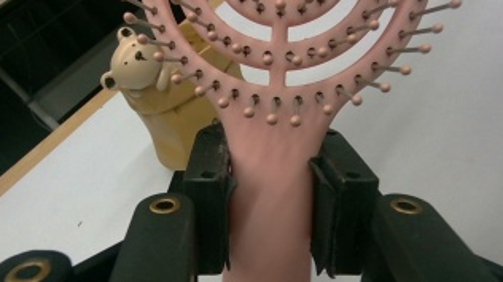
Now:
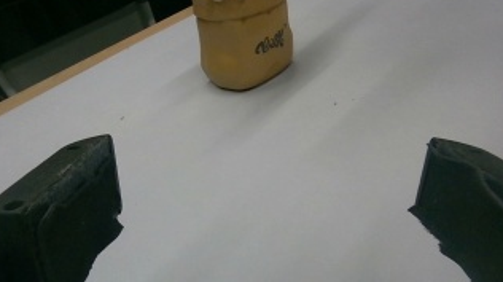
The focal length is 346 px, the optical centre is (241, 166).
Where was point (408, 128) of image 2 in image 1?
hidden
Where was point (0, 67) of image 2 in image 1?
[33, 98]
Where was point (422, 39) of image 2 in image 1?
[432, 68]
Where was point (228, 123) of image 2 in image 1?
hidden
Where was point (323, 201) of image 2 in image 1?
out of view
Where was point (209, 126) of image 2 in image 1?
hidden
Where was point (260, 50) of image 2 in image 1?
hidden
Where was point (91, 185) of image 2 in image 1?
on the gripper
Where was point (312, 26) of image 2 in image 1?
hidden
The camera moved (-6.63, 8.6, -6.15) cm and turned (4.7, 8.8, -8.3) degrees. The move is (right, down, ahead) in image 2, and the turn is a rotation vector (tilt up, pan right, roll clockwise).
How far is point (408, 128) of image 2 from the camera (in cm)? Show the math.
Match in image 1: hidden, so can't triangulate
Depth ≈ 21.9 cm
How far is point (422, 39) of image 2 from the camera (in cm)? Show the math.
Match in image 1: (432, 68)
Lens distortion: small
With the camera's turn undone = (432, 68) rotated by (-4.7, -8.8, 8.3) degrees = (374, 126)
Disparity in y = 126 − 39 = 87 px
Pixels from centre = 126 − 166 = -40 px
Depth = (focal length × move down − pixels from centre × move ahead) ÷ disparity = (346 × 8.6 − (-40) × (-6.15)) ÷ 87 = (2975.6 − 246) ÷ 87 = 2729.6 ÷ 87 = 31.4 cm
